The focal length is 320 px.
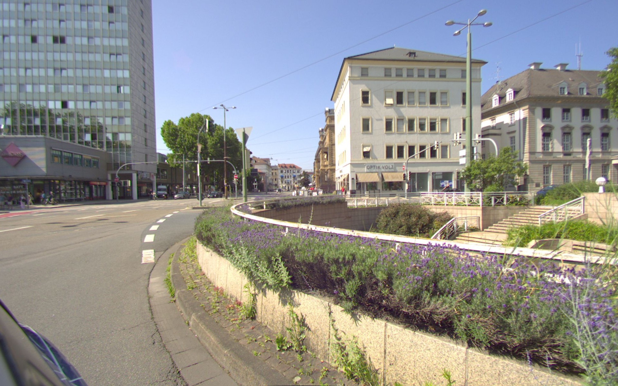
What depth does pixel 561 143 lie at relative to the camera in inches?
1869

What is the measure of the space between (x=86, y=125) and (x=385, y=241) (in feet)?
193

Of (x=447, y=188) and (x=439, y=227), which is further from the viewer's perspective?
(x=447, y=188)

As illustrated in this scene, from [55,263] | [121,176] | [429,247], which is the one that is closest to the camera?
[55,263]

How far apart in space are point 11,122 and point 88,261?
68.1 m

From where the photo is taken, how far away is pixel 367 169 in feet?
145

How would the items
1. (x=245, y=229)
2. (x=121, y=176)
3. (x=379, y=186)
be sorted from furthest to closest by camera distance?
(x=121, y=176) > (x=379, y=186) > (x=245, y=229)

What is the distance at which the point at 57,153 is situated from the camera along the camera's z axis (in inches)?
1727

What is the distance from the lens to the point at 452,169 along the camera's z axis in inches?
1790

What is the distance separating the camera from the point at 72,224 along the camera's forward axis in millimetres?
14498

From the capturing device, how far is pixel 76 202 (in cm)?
4986

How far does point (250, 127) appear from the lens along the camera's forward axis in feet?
43.7

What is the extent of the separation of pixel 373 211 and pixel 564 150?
143 ft

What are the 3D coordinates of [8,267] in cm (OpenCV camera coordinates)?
(-592, 148, 644)

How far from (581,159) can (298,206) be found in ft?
170

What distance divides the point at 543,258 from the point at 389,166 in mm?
29557

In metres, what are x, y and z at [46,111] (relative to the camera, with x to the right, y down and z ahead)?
(-45.03, -13.69, 56.11)

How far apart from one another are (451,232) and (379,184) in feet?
82.7

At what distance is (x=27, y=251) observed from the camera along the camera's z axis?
821cm

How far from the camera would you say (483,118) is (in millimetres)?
56495

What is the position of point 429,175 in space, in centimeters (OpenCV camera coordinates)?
(1760, -227, 4514)

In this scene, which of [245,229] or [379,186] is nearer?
[245,229]

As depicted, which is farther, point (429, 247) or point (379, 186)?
point (379, 186)
